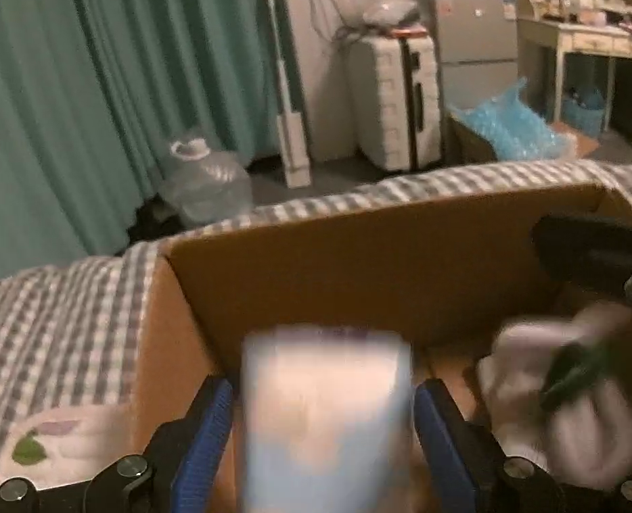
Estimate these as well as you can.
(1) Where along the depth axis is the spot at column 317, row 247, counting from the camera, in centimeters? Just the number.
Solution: 17.3
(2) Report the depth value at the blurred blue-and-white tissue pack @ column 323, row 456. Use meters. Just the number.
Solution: 0.101
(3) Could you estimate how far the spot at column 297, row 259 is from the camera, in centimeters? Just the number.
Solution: 17.5
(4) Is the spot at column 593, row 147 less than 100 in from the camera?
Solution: yes
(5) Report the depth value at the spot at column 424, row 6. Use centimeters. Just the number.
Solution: 141.8
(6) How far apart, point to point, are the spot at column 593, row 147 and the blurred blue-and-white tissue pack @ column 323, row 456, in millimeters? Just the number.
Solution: 1740
